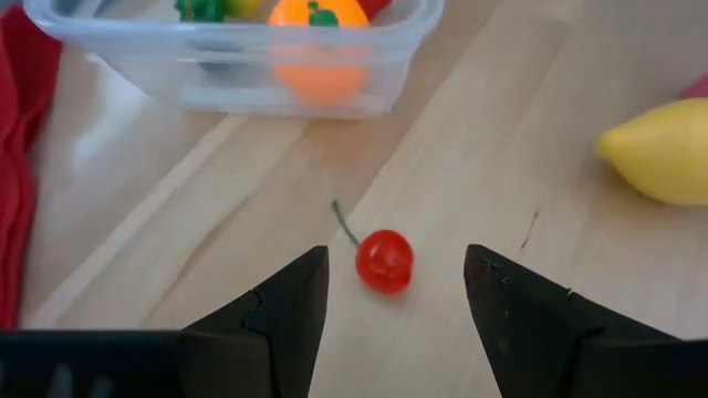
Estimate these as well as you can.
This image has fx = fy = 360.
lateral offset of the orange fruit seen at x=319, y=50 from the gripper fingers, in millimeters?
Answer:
left: 24 millimeters
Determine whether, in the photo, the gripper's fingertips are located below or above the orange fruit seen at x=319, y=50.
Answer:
below
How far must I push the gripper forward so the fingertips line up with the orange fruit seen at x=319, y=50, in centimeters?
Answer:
4.0 centimeters
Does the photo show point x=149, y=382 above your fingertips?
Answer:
no
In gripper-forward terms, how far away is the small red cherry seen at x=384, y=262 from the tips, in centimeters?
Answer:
2.4 centimeters
